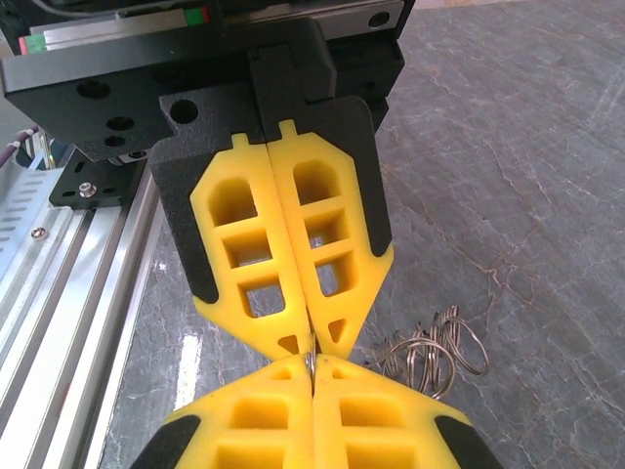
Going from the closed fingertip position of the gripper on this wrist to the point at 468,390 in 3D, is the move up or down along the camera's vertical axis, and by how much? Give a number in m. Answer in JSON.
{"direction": "down", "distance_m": 0.054}

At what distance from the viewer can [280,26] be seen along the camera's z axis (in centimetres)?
9.1

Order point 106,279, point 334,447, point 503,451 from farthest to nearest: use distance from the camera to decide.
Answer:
point 106,279, point 503,451, point 334,447

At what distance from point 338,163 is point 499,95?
37.4 centimetres

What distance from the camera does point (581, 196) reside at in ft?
0.979

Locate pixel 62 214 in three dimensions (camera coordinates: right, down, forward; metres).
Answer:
(-0.214, -0.014, 0.319)

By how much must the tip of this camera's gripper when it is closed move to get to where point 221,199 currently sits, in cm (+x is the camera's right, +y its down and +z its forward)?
(-2.4, -4.3, 0.2)

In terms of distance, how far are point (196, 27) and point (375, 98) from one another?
0.225 ft

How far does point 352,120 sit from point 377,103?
51mm

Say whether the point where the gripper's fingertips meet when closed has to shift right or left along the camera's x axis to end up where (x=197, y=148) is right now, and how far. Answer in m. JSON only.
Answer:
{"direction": "left", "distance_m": 0.028}

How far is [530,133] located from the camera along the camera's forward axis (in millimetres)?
352

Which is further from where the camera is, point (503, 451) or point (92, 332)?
point (92, 332)

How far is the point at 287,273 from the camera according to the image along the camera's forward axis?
94 millimetres

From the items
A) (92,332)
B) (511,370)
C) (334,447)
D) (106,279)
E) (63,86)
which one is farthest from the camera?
(106,279)

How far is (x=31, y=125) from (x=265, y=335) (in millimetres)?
456

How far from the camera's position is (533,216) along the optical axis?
28.9cm

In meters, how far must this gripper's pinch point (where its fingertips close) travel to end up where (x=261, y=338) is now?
0.017

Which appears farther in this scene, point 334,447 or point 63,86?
point 63,86

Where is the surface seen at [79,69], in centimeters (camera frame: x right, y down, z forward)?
(-5.1, -3.5, 8.2)

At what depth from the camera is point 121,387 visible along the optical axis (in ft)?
0.738

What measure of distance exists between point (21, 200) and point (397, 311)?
33.5 cm

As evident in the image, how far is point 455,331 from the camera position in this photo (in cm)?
23.1

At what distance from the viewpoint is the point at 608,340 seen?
225 millimetres

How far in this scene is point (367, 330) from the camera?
0.782ft

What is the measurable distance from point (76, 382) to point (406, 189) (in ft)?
0.881

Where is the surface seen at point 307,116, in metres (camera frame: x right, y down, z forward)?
(-0.002, -0.028, 0.092)

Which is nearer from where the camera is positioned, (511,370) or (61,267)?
(511,370)
